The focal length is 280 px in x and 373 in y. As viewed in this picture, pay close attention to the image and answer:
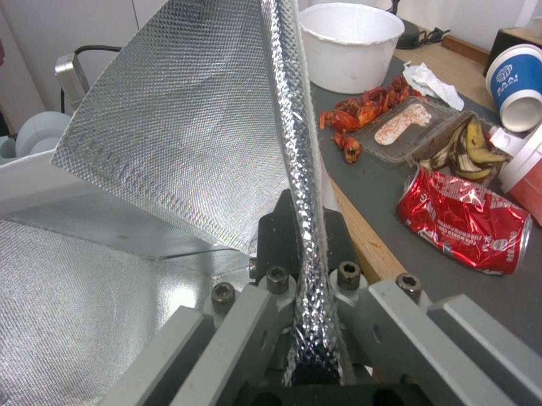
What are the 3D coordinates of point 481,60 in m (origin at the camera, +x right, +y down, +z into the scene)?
(0.539, -0.277, 0.695)

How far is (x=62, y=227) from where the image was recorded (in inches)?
8.69

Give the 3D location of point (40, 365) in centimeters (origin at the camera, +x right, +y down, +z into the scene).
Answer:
(-17.3, 9.0, 20.5)

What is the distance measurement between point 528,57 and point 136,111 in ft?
2.146

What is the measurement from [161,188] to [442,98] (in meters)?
0.584

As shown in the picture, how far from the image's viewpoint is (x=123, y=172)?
0.487 ft

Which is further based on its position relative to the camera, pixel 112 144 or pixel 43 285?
pixel 43 285

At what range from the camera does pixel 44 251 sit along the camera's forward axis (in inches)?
8.66

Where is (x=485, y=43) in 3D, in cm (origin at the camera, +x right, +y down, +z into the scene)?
(55.4, -31.4, 70.1)

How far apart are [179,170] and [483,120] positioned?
51.9cm

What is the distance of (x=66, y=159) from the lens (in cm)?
13.5

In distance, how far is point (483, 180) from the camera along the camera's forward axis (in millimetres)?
373

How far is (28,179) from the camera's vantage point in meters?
0.193

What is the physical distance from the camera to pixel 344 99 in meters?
0.548

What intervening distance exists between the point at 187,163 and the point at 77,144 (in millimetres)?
54

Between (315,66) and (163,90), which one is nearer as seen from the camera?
(163,90)

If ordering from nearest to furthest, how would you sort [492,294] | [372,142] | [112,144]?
[112,144], [492,294], [372,142]

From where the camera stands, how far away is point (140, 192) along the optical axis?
6.10 inches

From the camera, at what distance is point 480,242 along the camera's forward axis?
305mm

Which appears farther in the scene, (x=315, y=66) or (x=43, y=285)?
(x=315, y=66)

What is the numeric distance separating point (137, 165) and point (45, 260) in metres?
0.137

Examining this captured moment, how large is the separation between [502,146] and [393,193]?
0.155m

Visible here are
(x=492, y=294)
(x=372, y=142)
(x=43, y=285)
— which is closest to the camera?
(x=43, y=285)
